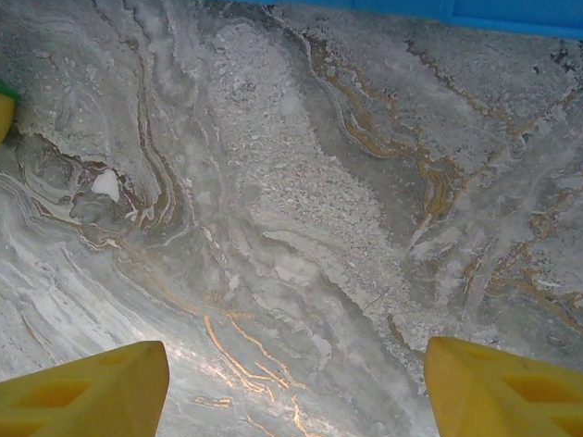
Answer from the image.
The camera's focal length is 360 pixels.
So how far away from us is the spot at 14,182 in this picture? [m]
I'd estimate 0.247 metres.
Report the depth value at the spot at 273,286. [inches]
8.0 inches from the camera.
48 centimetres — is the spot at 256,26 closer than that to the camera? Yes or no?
yes
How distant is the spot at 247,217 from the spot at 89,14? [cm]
Roughly 17.5 centimetres in a straight line.
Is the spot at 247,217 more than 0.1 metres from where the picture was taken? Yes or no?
yes
